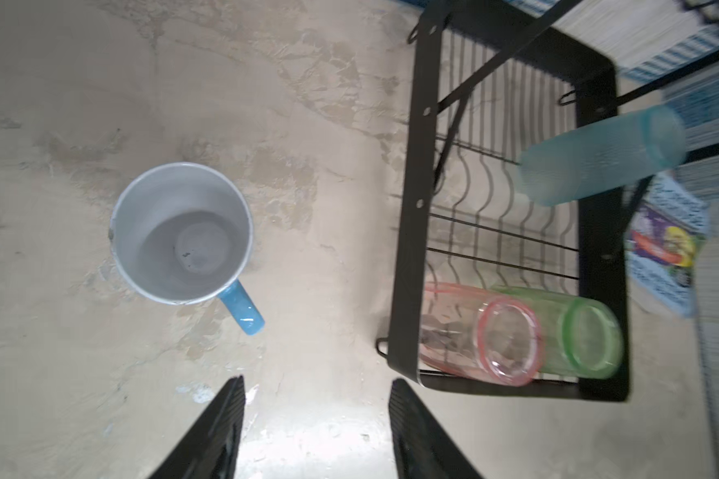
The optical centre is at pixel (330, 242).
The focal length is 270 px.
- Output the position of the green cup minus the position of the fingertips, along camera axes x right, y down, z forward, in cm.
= (22.4, 1.9, 14.1)
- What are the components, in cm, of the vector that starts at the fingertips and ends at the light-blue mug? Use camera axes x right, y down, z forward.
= (-13.4, -5.9, 17.0)
